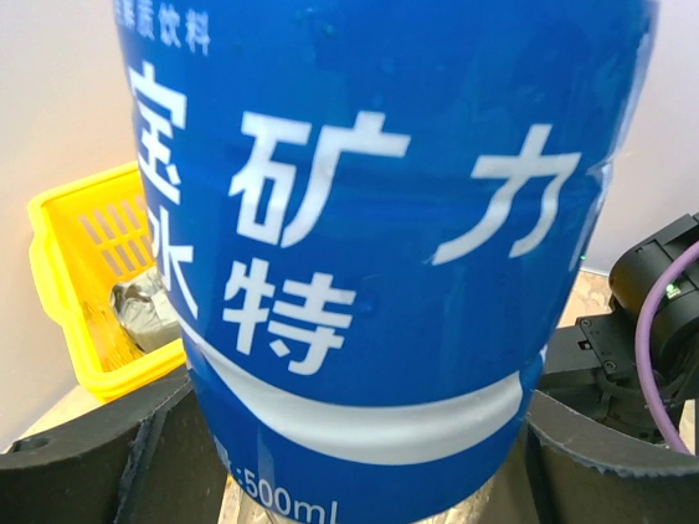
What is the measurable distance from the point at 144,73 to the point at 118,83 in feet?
2.140

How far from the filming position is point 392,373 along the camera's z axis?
0.058 metres

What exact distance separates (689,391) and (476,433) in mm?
291

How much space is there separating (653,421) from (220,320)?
356mm

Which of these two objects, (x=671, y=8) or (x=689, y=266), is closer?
(x=689, y=266)

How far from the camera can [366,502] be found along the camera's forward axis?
2.68 inches

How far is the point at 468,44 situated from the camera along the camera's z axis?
43 millimetres

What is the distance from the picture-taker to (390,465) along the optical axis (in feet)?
0.213

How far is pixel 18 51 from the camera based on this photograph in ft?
1.678

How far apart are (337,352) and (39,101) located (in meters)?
0.614

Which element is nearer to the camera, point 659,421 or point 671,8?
point 659,421

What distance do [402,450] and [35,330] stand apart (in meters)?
0.641

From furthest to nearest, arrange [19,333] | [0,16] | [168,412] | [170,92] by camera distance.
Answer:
[19,333]
[0,16]
[168,412]
[170,92]

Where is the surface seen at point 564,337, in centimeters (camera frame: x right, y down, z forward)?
(14.9, 5.2, 32.6)

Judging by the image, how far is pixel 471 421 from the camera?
0.065 m

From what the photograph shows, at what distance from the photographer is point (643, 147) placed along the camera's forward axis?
610 mm

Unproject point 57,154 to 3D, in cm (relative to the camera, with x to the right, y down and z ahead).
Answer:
(-33.3, -12.3, 56.8)

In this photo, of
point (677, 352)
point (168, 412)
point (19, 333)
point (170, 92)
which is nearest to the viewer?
point (170, 92)

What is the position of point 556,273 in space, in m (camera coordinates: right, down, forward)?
(0.026, 0.001, 0.060)

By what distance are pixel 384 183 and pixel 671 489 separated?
0.034 metres

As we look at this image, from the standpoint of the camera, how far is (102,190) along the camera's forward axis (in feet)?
1.810

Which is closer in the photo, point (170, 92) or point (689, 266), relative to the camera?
point (170, 92)

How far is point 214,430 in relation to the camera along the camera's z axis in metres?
0.080
